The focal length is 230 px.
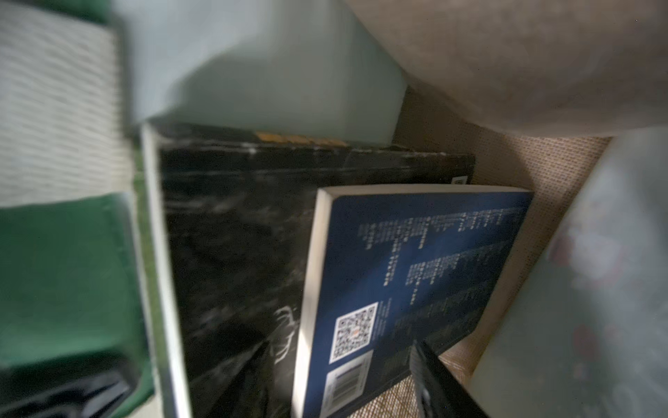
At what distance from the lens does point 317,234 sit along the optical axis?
3.34 inches

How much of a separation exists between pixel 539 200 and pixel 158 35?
0.237m

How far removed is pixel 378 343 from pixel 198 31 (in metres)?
0.139

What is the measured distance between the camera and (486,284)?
186mm

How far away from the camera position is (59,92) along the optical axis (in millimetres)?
54

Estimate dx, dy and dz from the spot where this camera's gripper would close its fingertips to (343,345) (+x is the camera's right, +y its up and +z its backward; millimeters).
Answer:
(3, -5, -13)

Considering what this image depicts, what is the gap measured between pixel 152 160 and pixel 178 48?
0.033 meters

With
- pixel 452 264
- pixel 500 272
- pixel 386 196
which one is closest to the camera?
pixel 386 196

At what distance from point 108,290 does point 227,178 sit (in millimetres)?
52

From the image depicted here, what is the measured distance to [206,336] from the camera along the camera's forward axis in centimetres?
7.4

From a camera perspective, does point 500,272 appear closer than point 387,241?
No

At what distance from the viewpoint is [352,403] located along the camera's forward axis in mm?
128

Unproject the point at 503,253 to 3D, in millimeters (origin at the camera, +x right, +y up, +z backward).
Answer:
(134, -29, -186)

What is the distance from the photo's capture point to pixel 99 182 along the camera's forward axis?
0.066m

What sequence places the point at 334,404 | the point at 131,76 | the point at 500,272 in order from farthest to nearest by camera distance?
1. the point at 500,272
2. the point at 334,404
3. the point at 131,76

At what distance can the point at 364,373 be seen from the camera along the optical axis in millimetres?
125

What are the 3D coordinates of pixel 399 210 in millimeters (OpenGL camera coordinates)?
(28, 2, -102)

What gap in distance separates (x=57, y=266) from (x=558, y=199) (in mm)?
266

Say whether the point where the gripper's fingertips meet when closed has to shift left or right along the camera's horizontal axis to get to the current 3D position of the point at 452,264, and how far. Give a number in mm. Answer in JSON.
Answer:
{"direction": "right", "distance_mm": 71}

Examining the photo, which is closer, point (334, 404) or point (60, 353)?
point (60, 353)

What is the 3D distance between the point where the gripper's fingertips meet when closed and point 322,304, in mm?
18

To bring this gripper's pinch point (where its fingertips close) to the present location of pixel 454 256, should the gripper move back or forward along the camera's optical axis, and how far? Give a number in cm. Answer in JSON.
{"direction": "forward", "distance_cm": 4.5}

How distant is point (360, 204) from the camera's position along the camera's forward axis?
3.46 inches

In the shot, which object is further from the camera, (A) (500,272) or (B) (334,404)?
(A) (500,272)

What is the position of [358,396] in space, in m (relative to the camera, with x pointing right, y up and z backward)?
(0.013, -0.093, -0.129)

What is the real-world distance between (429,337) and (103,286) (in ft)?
0.549

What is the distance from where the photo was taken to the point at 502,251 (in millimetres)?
182
